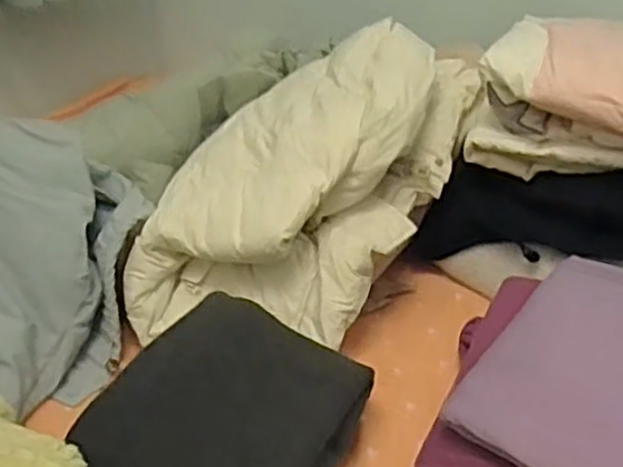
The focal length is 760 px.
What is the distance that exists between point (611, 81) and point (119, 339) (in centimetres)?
59.8

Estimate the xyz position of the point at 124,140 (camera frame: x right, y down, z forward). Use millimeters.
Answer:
(-255, -125, 1040)

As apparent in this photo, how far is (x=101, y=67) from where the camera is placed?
1333 millimetres

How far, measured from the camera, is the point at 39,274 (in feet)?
2.78

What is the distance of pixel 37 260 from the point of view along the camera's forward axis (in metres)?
0.85

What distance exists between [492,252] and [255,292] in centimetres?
28.7

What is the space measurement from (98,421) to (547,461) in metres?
0.38

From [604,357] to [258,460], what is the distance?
316 millimetres

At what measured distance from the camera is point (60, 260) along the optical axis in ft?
2.78

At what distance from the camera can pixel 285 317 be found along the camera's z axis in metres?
0.81

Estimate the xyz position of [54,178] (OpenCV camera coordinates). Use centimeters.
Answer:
(-29.6, -6.2, 87.8)

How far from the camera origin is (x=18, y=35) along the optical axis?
1.23 m

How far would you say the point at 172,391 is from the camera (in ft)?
2.16

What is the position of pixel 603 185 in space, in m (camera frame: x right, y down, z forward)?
(0.317, -0.051, 0.826)

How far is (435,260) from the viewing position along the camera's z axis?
94.6 cm

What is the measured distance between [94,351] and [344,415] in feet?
1.11

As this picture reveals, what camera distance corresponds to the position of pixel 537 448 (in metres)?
0.64

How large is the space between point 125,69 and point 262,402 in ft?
2.90
